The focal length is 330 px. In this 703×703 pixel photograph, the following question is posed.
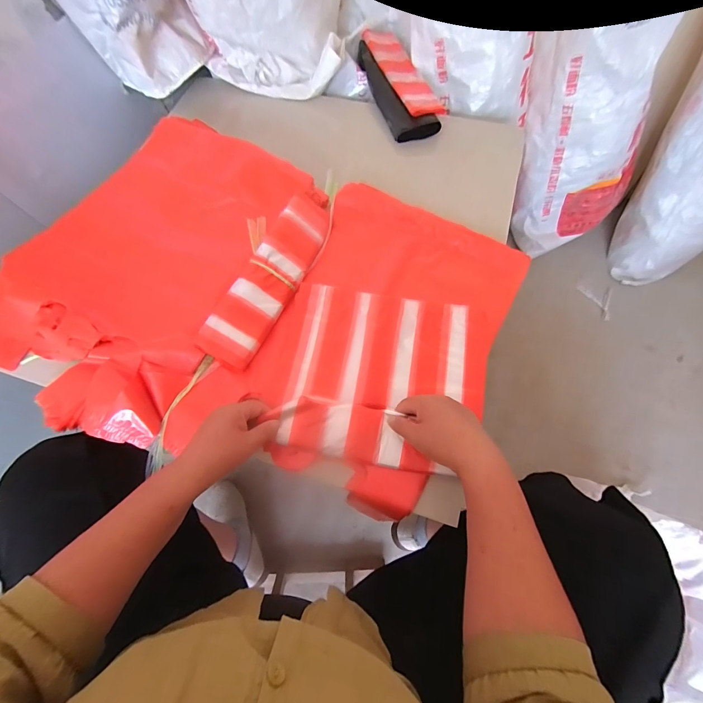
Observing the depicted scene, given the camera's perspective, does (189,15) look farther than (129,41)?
Yes

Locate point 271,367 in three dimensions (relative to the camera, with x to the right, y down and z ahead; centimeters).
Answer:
(-12.3, 2.5, 50.4)

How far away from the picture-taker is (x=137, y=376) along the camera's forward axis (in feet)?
1.52

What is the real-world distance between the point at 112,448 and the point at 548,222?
114.7 centimetres

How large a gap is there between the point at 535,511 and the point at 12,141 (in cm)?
104.5

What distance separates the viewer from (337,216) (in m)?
0.57

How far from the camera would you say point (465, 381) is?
478mm

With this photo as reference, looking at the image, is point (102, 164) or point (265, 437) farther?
point (102, 164)

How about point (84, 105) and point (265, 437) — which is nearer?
point (265, 437)

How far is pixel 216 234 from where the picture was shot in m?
0.56

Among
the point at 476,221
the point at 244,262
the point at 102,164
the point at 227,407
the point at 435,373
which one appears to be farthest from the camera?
the point at 102,164

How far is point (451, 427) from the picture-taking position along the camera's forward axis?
37.0cm

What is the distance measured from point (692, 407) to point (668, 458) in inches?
7.20

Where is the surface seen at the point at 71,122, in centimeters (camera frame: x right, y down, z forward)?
(-54.7, -44.8, 63.9)

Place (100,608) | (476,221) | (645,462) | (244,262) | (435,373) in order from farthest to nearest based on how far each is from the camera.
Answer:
(645,462) → (476,221) → (244,262) → (435,373) → (100,608)

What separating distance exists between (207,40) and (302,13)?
21.2cm

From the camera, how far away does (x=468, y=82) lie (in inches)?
27.25

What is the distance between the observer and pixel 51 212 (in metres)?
0.64

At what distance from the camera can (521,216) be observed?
95.4cm

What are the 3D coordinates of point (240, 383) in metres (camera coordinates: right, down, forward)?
(-0.166, 0.047, 0.491)

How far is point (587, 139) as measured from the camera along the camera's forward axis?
75.8 cm

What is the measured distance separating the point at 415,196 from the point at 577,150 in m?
0.46

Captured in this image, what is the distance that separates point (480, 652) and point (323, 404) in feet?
0.97
